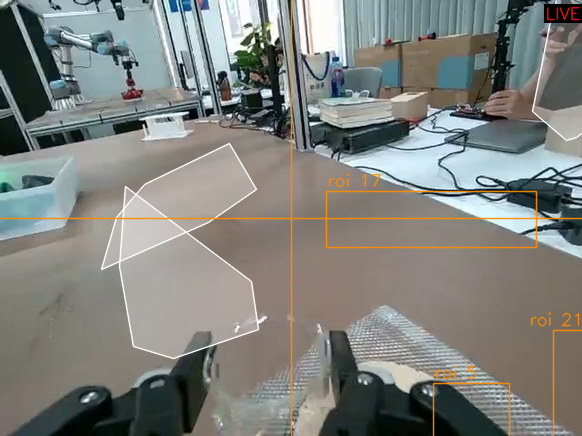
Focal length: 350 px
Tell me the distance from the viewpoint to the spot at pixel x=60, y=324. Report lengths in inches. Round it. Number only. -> 18
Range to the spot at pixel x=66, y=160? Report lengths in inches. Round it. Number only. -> 39
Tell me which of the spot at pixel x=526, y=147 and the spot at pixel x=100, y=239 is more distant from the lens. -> spot at pixel x=526, y=147
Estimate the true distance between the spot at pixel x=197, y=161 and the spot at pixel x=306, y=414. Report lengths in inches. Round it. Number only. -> 44
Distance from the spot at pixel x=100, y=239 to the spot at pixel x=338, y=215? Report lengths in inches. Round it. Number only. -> 19
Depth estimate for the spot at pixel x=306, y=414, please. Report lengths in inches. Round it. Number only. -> 5
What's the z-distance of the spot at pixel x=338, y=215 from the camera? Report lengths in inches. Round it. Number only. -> 26
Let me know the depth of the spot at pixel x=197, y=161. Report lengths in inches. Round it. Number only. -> 46
